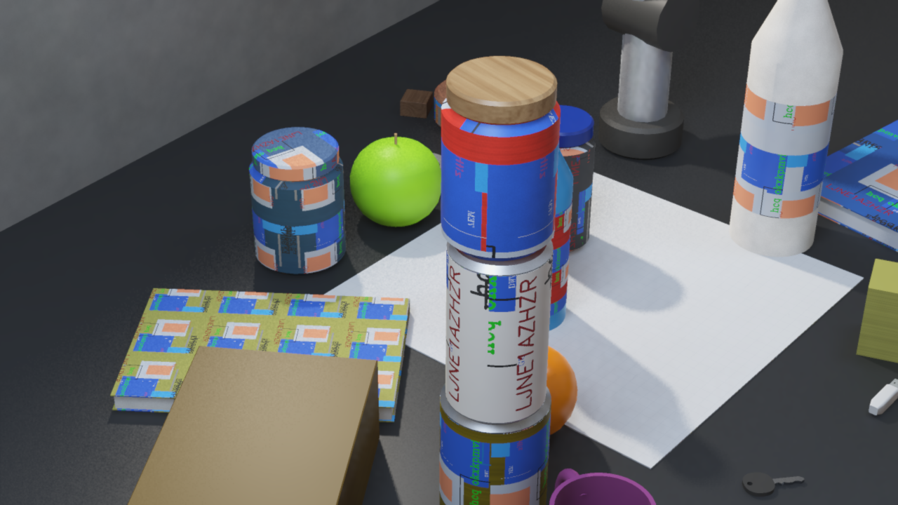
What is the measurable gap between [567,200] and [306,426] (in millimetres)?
299

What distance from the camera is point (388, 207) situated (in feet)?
4.48

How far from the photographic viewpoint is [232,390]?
3.542ft

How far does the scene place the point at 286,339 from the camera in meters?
1.23

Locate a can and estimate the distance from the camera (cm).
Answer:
[493,459], 100.1 cm

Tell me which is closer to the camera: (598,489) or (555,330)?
(598,489)

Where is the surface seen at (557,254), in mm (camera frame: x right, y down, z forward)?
(87, 1, 1231)

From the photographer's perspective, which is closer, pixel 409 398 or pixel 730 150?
pixel 409 398

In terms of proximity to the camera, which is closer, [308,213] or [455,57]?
[308,213]

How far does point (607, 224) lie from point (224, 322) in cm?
37.6

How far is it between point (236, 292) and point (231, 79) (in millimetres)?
371

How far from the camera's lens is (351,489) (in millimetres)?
1032

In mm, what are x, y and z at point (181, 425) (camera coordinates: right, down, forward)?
(-182, 118, 1046)

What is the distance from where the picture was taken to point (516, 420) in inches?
38.82

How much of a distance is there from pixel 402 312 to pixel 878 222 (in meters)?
0.45

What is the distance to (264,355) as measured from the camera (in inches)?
43.90

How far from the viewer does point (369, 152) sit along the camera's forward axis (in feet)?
4.52

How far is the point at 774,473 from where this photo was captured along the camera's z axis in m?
1.12
